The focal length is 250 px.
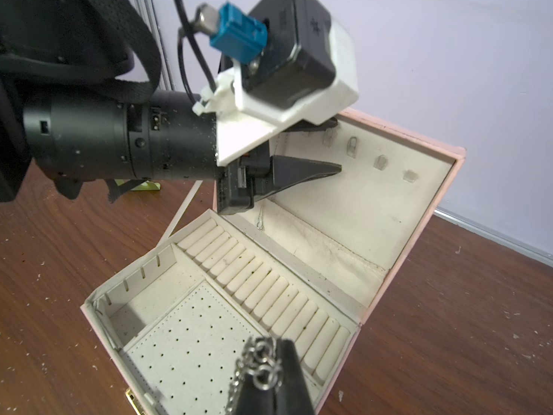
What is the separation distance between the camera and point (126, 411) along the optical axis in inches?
10.33

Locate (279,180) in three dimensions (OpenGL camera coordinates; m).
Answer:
(0.002, 0.019, -0.191)

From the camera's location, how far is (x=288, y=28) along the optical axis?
96mm

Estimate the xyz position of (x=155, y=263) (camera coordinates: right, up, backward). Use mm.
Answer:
(-150, -65, -302)

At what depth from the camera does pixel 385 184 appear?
22.1cm

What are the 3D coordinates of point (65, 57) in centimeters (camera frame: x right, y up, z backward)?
(-10.5, 7.0, -11.6)

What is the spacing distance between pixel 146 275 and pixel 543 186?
1.905 ft

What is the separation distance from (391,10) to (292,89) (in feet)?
1.247

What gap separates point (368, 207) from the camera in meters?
0.239

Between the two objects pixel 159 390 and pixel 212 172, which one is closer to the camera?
pixel 212 172

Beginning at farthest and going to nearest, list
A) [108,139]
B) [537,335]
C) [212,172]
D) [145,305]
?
1. [537,335]
2. [145,305]
3. [212,172]
4. [108,139]

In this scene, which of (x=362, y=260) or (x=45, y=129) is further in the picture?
(x=362, y=260)

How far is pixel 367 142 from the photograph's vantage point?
0.704 ft

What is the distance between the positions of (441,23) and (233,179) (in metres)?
0.388

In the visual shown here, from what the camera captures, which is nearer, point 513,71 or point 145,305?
point 145,305

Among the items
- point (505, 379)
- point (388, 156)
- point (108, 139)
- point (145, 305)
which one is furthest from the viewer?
point (505, 379)

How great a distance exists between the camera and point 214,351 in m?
0.242

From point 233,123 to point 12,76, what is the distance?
0.115 m

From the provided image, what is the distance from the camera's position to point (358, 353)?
12.80 inches

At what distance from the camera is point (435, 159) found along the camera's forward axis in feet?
0.630

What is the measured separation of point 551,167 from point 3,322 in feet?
2.567

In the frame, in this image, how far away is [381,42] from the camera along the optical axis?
40.5 centimetres

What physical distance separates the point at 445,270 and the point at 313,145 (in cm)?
32.8
